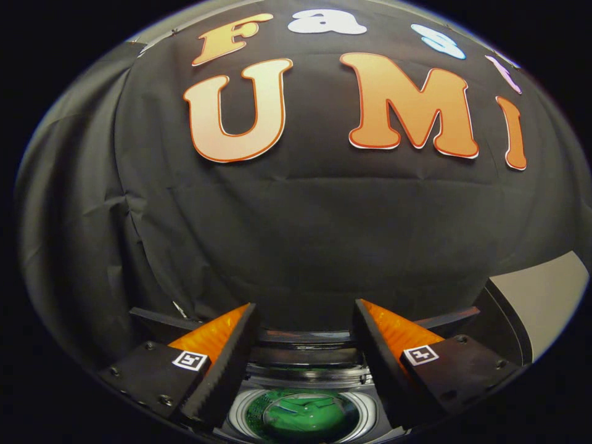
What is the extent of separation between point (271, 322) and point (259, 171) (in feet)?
2.22

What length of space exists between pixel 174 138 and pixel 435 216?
81.7 cm

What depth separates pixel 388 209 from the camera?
1.533 feet

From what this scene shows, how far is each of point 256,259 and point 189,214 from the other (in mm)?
282

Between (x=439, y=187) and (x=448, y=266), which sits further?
(x=448, y=266)

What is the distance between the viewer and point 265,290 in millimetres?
655

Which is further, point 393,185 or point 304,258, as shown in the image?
point 304,258

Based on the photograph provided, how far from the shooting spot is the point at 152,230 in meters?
0.54

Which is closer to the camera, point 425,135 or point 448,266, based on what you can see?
point 425,135

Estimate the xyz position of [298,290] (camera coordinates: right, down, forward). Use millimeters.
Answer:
(6, 262, 626)

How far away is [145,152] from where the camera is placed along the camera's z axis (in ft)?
1.55

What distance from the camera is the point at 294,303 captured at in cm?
65.6

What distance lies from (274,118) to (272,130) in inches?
1.41

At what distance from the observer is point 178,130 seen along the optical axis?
0.47 metres

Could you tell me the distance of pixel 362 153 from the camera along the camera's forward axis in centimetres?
42.3

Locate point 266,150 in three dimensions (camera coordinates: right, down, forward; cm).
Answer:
(-7.4, -20.3, 45.8)

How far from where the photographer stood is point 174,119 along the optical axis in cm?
45.6
